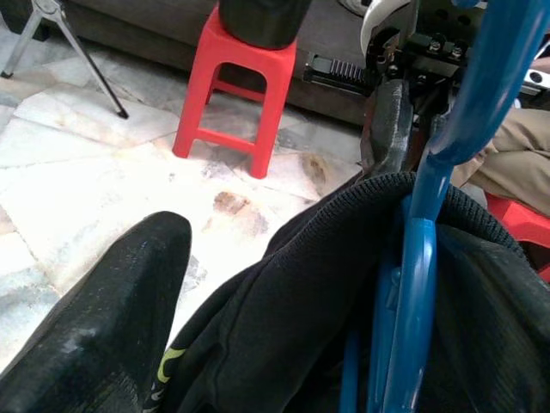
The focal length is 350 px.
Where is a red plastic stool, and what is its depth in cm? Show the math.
Location: (220, 47)
Edge pixels: (190, 80), (284, 104)
Size in pixels = √((284 - 190)² + (104 - 80)²) = 97 px
Real size ≈ 29.4 cm
Distance = focal length × real size / size in pixels = 350 × 29.4 / 97 = 106.1 cm
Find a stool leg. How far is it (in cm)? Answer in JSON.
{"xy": [276, 94], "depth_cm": 106.6}
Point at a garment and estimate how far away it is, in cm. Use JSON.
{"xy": [510, 169], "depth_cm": 83.4}
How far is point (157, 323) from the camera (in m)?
0.072
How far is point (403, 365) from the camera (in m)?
0.084
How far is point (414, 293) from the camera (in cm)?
8.4
